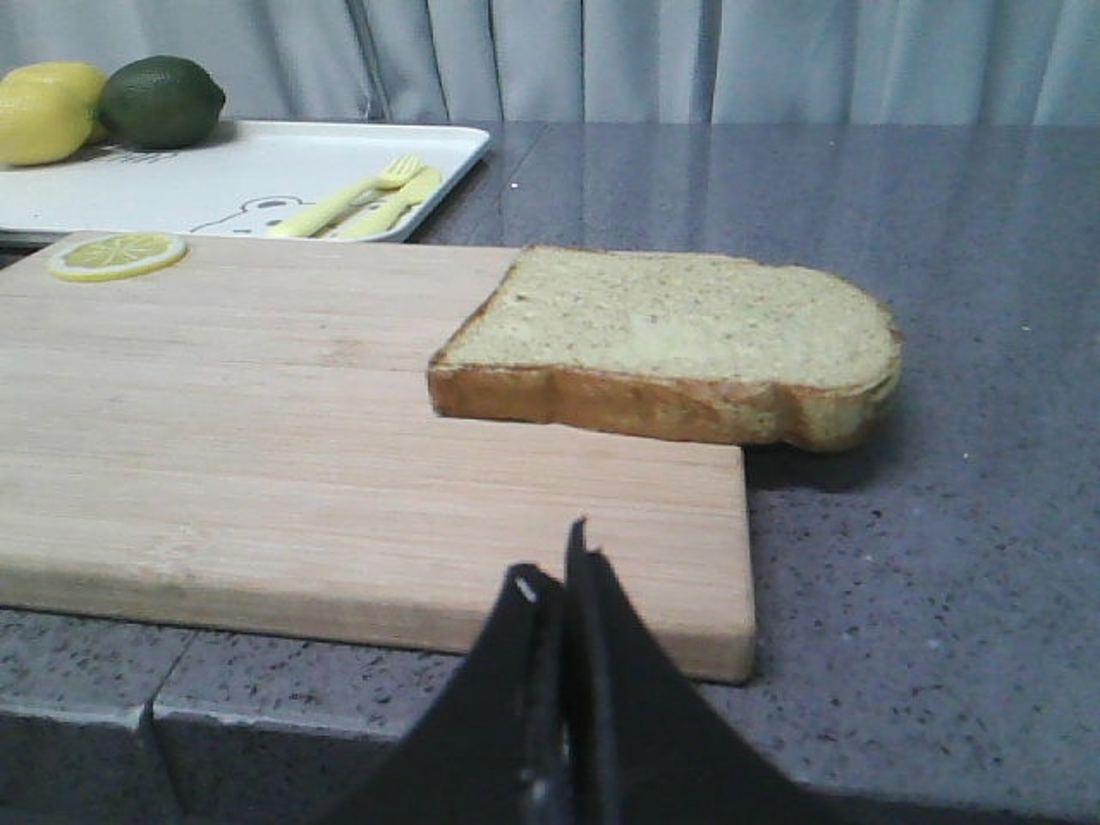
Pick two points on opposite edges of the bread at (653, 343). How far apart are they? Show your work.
Real size ≈ 14.0 cm
Opposite edges: (457, 328), (899, 363)
Size in the image = √((899 − 457)² + (363 − 328)²) = 443 px
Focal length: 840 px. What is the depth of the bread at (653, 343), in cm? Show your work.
Distance = focal length × real size / size in the image = 840 × 14.0 / 443 = 26.5 cm
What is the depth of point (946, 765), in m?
0.174
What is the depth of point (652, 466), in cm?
24.3
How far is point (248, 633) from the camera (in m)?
0.211
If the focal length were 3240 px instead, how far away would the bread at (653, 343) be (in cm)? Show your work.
Distance = focal length × real size / size in the image = 3240 × 14.0 / 443 = 102.4 cm
